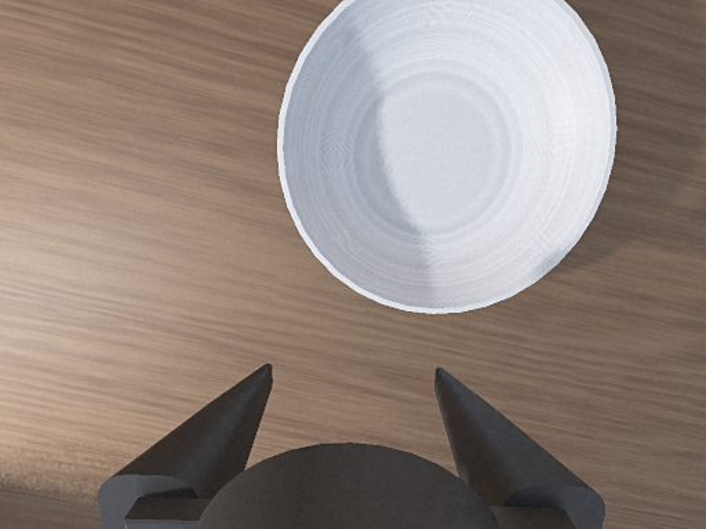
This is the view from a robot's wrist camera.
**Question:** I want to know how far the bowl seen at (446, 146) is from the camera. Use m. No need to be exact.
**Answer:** Close to 0.22m.

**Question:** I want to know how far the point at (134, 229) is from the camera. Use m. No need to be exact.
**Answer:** Close to 0.24m.

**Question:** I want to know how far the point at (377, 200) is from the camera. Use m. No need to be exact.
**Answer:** Close to 0.23m.

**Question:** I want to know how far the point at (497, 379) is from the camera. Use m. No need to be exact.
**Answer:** Close to 0.26m.

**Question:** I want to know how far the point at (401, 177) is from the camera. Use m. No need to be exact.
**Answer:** Close to 0.23m.

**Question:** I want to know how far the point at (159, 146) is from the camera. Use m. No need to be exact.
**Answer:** Close to 0.22m.

